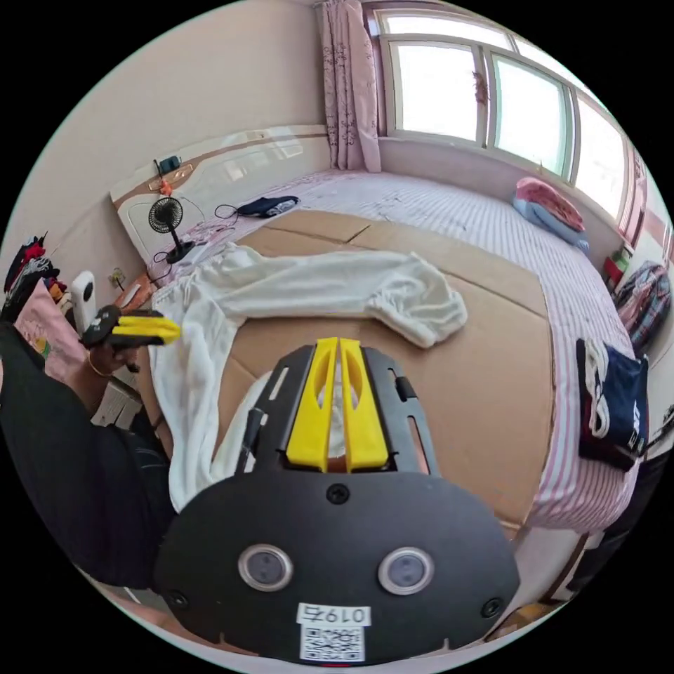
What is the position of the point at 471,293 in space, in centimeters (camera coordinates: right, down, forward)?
(35.9, -12.6, 44.9)

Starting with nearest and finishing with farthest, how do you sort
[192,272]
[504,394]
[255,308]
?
[504,394], [255,308], [192,272]

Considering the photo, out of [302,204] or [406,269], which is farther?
[302,204]

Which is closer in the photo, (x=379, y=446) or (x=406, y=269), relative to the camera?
(x=379, y=446)

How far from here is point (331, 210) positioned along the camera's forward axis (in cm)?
94.0

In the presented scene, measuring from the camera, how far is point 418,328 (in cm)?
36.5

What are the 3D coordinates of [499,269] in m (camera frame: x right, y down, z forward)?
(0.553, -0.244, 0.511)

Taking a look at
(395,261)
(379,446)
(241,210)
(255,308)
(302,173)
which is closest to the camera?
(379,446)

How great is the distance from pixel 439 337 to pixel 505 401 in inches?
7.27

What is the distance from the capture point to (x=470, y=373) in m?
0.32

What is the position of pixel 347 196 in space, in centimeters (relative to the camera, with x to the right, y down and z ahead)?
(6.3, -95.8, 110.0)

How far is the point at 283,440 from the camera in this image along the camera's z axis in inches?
2.47

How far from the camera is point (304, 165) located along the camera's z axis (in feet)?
4.79

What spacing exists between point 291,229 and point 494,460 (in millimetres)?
996

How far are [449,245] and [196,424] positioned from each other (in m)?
0.88

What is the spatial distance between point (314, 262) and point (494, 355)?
51.4cm

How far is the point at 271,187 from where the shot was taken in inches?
52.60

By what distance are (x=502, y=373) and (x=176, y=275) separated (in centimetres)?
118.7

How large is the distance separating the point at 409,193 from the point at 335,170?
114.0 cm

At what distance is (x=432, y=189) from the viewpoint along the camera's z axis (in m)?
1.21

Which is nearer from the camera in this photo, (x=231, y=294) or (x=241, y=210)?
(x=231, y=294)

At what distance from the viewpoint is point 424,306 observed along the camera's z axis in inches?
15.24

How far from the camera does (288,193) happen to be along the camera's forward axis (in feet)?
4.09
